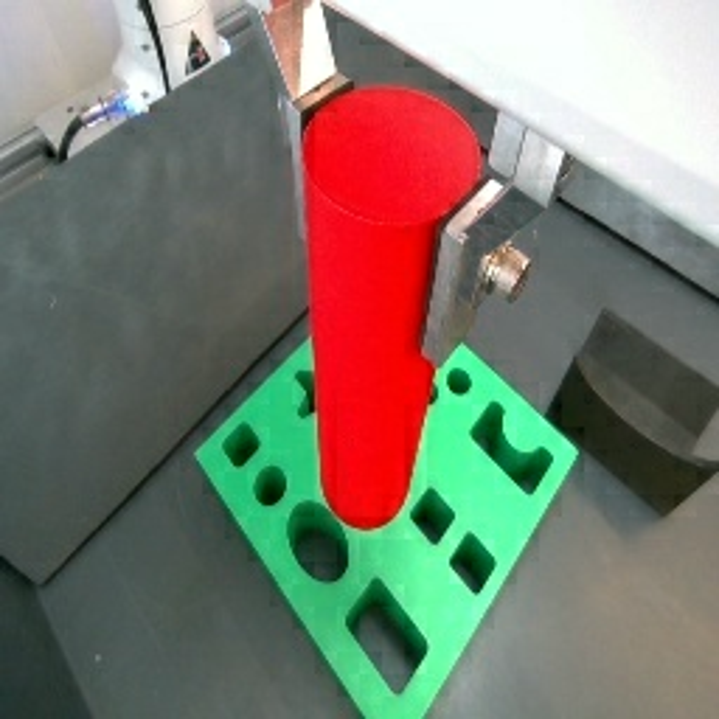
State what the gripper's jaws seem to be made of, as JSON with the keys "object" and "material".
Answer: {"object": "gripper jaws", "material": "metal"}
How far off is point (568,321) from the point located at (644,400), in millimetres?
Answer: 98 mm.
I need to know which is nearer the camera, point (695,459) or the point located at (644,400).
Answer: Point (695,459).
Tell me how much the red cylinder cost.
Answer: Can't tell from the photo.
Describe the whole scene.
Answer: A gripper with metal jaws holds a tall red cylinder above a green plate with cut-outs of various shapes. The plate lies on a dark grey surface beside an upright grey panel, with a dark curved block to the right. Part of a white machine with a cable shows in the upper left.
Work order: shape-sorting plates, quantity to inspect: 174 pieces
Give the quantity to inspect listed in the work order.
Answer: The work order lists 174 pieces to inspect.
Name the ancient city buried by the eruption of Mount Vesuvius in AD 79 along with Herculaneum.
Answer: Pompeii
